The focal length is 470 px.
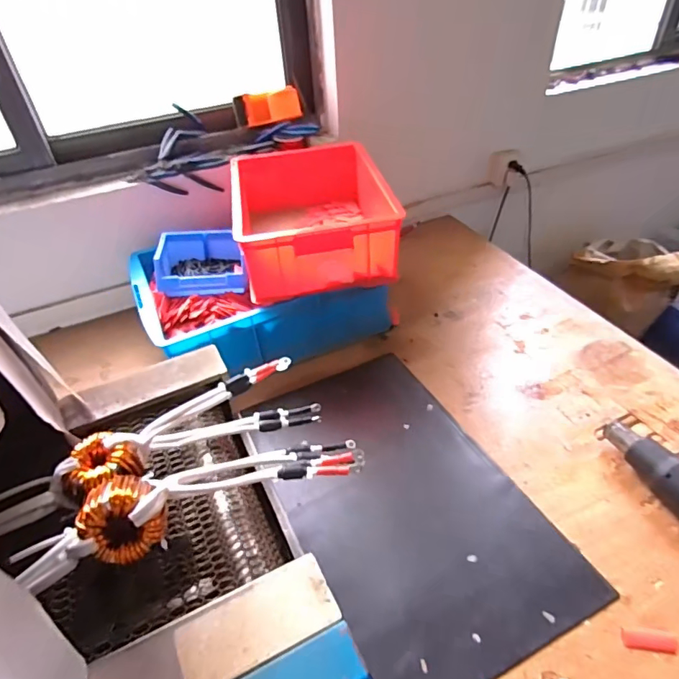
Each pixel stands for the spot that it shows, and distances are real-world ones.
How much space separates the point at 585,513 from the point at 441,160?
1.105 metres

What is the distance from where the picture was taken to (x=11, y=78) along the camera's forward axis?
1.036m

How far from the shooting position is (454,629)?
1.997 ft

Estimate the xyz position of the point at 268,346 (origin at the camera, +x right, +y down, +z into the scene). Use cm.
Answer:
(-14.3, 1.5, 95.4)

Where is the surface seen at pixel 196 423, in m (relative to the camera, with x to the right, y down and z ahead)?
(-0.198, 0.117, 0.652)

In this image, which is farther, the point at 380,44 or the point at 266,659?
the point at 380,44

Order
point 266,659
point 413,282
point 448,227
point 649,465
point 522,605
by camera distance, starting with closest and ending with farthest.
1. point 266,659
2. point 522,605
3. point 649,465
4. point 413,282
5. point 448,227

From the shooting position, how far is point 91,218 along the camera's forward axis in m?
1.065

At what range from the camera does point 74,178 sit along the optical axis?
1113mm

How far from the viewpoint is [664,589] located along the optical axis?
64.0 centimetres

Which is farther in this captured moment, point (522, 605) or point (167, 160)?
point (167, 160)

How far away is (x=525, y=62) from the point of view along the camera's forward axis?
139.5 centimetres

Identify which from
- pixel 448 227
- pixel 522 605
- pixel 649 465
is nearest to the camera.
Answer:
pixel 522 605

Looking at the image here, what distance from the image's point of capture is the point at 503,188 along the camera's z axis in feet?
4.982

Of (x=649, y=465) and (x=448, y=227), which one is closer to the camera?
(x=649, y=465)

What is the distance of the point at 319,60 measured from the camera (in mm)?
1193

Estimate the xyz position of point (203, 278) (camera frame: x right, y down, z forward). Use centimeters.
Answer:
(-27.7, -12.4, 96.8)

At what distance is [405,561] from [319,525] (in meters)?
0.142

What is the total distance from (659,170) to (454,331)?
2.000m

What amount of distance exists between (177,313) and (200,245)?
0.221 metres

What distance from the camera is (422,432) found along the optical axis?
86.6cm

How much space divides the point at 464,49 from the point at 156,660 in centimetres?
150.5

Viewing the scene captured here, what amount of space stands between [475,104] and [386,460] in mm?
1116
